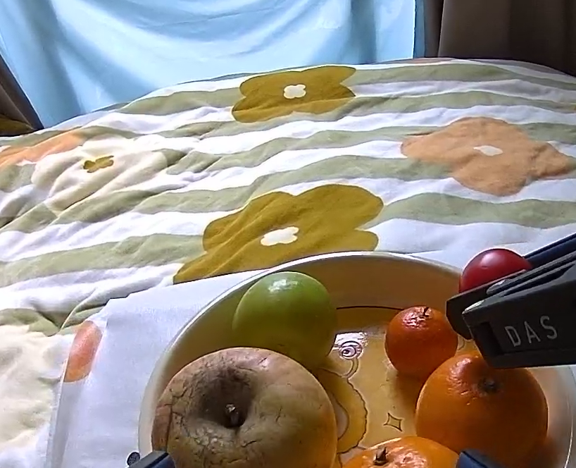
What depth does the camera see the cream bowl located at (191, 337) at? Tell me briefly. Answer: Looks like 258 mm.
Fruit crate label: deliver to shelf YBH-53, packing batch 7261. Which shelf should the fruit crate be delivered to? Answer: The crate should go to shelf YBH-53.
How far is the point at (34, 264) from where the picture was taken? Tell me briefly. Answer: The camera is 750 mm from the point at (34, 264).
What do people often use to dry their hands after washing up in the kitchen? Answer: A tea towel
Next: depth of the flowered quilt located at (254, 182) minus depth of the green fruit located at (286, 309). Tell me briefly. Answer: About 596 mm further away.
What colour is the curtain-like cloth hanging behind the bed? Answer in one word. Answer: Blue
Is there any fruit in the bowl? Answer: Yes, several pieces
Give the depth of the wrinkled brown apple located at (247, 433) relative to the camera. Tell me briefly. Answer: Around 172 mm.
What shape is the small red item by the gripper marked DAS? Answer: Round, like a ball
